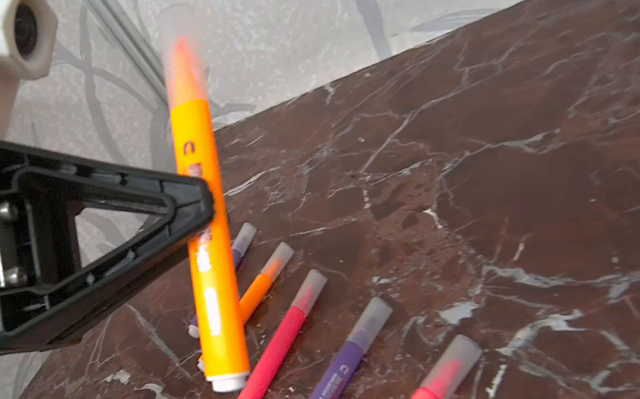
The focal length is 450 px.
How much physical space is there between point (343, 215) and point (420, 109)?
138 mm

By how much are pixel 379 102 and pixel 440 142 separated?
0.136m

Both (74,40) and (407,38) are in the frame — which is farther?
(74,40)

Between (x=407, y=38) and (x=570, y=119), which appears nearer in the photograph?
(x=570, y=119)

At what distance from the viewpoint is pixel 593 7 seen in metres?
0.472

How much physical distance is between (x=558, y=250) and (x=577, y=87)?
0.499ft

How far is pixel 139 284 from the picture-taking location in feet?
0.505

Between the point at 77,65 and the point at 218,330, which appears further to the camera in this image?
the point at 77,65

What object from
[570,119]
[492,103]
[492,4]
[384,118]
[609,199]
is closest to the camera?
[609,199]

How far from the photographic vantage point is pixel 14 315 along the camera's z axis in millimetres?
125

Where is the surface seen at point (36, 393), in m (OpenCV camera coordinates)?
(-0.372, 0.237, 0.497)

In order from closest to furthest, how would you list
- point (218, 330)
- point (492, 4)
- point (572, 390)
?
point (218, 330) < point (572, 390) < point (492, 4)

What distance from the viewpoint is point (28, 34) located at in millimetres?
174

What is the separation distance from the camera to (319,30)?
0.688m

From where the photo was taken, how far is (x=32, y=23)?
175mm

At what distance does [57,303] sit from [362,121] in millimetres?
449

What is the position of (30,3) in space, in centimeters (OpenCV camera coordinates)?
(-11.7, -7.4, 17.1)

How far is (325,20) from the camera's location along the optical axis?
676 mm

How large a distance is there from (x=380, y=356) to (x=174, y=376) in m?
0.203

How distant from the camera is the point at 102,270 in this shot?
14.1 cm

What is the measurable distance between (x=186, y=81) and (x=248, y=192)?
0.413m

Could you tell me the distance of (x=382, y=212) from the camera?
412 millimetres

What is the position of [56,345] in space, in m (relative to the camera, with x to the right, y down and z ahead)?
(-0.101, 0.052, 0.149)
